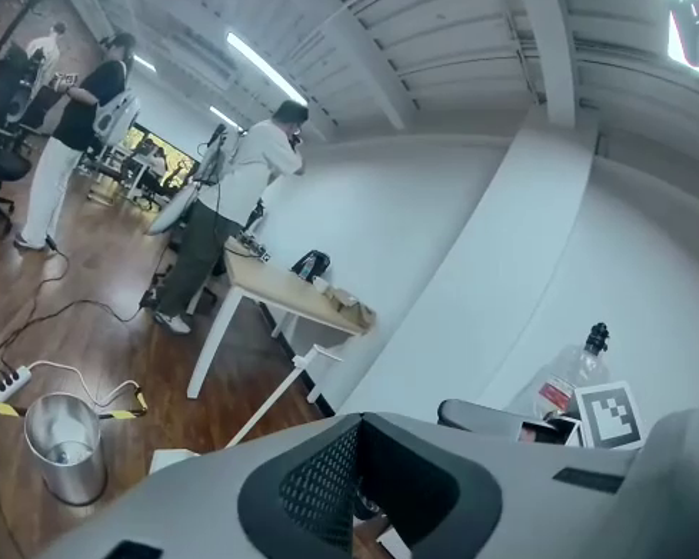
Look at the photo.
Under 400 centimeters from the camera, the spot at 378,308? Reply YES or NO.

YES

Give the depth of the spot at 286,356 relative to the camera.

203.0 centimeters

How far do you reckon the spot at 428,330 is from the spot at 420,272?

54.4 centimeters

